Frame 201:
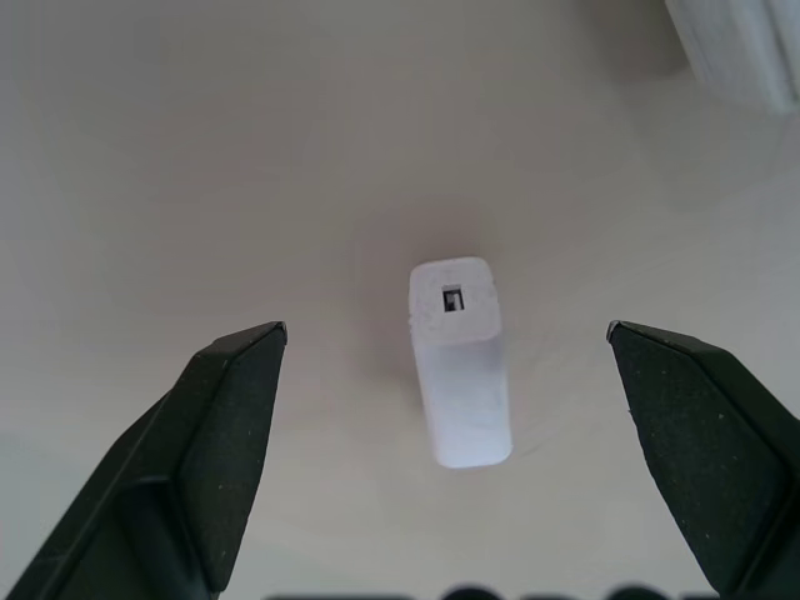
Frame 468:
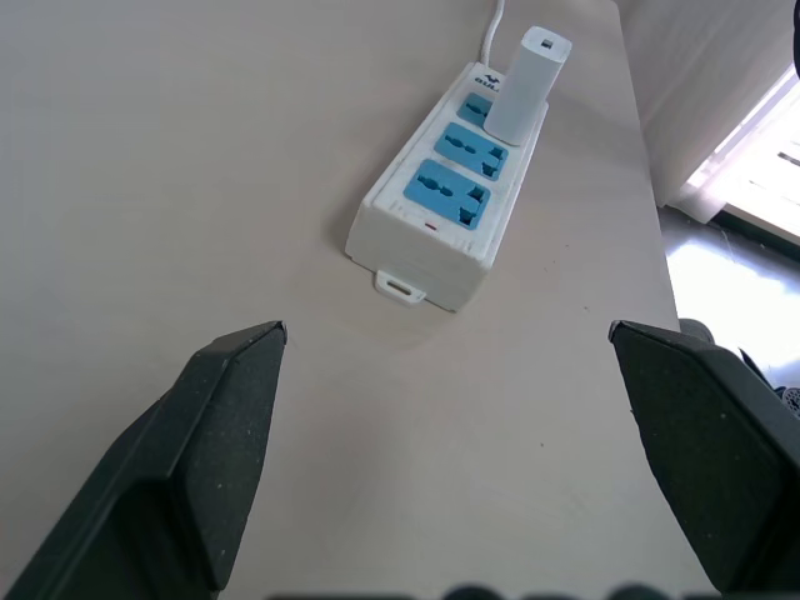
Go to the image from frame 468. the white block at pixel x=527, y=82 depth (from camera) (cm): 22.6
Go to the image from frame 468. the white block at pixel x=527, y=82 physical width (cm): 2.1
